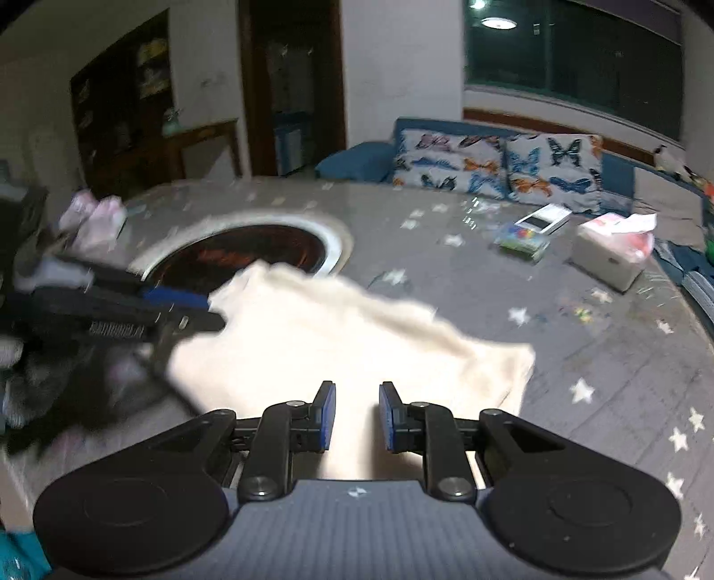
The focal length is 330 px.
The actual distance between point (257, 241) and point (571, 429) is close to 411 mm.
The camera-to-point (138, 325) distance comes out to 161 mm.
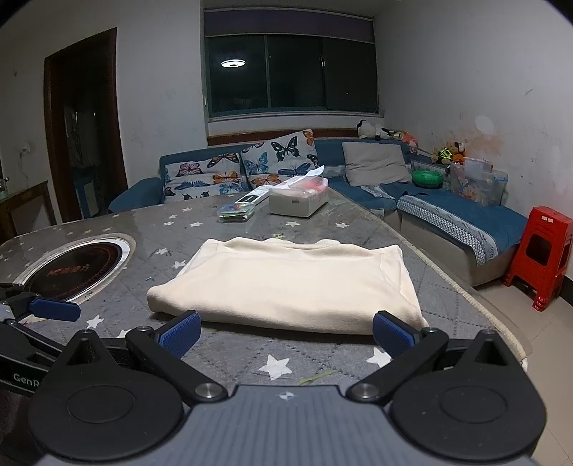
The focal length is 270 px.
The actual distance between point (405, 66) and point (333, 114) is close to 1027 mm.
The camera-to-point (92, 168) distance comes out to 2931 mm.
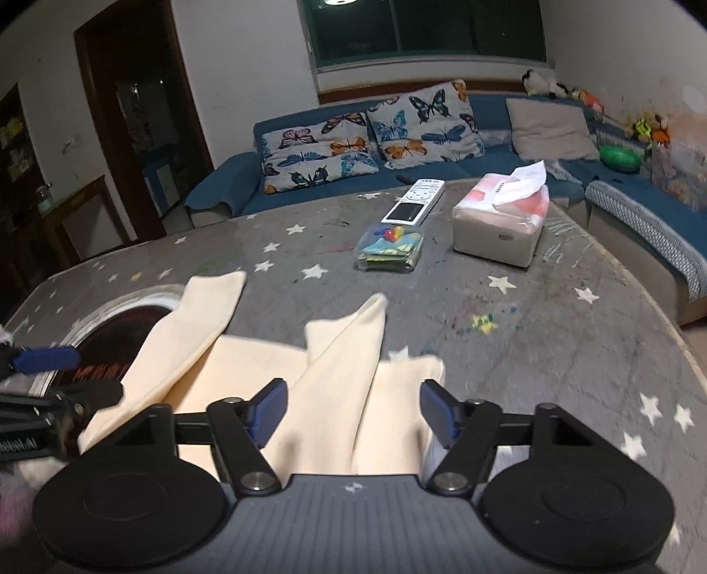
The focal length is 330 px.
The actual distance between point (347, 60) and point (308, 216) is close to 2394 mm.
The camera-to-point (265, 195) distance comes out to 1575 mm.
